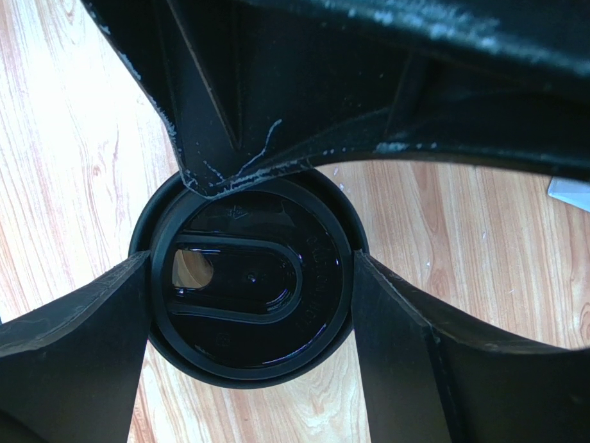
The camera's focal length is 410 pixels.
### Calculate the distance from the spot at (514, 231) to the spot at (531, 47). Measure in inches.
10.4 inches

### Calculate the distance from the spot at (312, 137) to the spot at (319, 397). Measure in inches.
8.7 inches

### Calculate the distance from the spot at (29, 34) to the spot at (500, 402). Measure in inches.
10.4 inches

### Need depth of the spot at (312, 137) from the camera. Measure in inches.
3.3 inches

